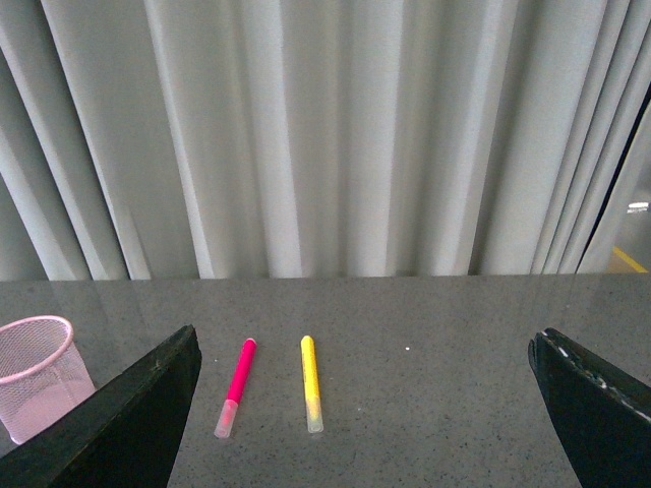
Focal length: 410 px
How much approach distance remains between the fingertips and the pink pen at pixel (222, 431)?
Projected onto the approach axis, the distance from the fingertips to the pink pen at pixel (222, 431) comes to 183 mm.
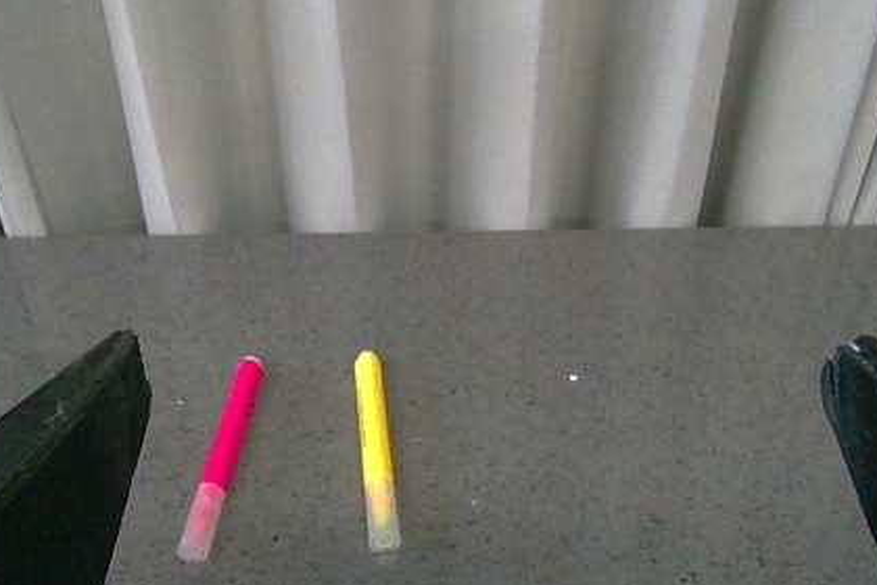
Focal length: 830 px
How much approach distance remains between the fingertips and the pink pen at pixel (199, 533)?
Projected onto the approach axis, the distance from the fingertips to the pink pen at pixel (199, 533) comes to 189 mm.
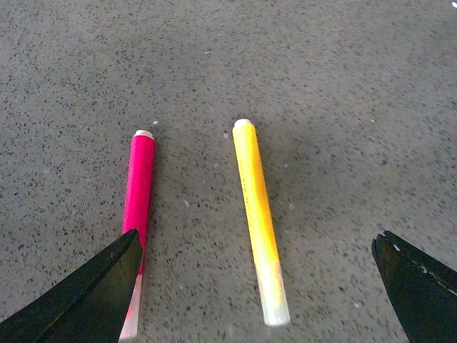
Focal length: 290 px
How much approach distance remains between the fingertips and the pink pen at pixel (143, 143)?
Projected onto the approach axis, the distance from the fingertips to the pink pen at pixel (143, 143) comes to 103 mm.
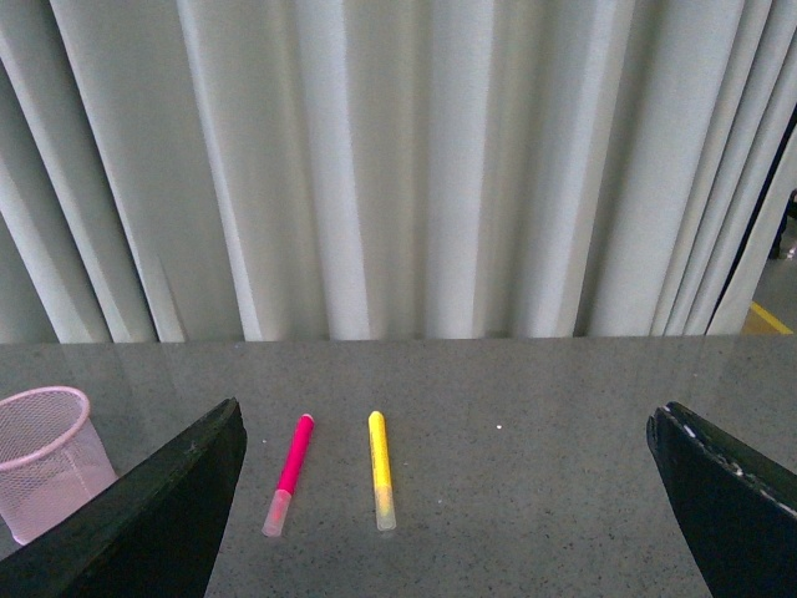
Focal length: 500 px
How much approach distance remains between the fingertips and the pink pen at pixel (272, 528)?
Projected onto the approach axis, the distance from the fingertips to the pink pen at pixel (272, 528) comes to 183 mm.
